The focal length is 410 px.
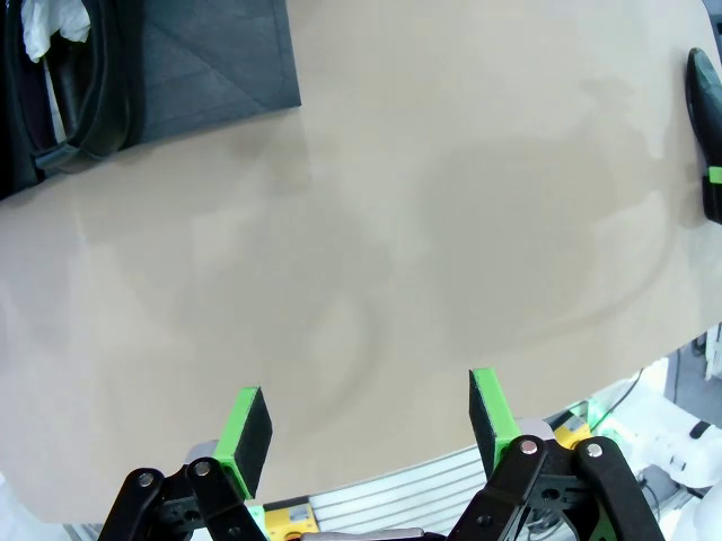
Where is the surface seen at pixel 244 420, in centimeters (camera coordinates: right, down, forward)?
(-3.6, 4.3, 11.6)

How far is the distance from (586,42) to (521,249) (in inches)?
10.71

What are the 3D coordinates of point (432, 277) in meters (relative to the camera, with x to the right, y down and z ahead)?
(0.068, 0.000, 0.395)

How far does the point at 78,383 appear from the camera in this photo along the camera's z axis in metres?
0.338

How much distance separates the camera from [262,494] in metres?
0.405

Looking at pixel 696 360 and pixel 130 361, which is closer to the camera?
pixel 130 361

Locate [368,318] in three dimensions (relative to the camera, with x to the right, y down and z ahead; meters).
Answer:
(0.005, 0.039, 0.389)

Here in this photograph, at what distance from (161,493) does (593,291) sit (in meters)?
0.490

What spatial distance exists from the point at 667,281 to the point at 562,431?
305mm

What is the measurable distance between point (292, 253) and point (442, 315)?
161 mm

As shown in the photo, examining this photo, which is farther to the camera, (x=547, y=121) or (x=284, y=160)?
(x=547, y=121)

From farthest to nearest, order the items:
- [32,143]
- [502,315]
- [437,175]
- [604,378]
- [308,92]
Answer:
[604,378] > [502,315] > [437,175] > [308,92] > [32,143]

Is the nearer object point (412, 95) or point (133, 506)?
point (133, 506)

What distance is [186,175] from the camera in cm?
32.8

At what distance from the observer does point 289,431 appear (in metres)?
0.396

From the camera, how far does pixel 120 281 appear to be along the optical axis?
0.332 meters

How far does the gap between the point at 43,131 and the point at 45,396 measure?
0.971 feet

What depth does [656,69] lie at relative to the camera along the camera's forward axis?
1.342 feet

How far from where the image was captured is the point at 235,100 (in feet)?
0.879

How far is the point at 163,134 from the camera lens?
0.264 m

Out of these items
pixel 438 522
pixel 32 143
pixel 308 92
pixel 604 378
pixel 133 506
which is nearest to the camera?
pixel 133 506

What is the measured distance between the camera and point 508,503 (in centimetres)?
7.2

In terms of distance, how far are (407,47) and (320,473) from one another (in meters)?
0.447
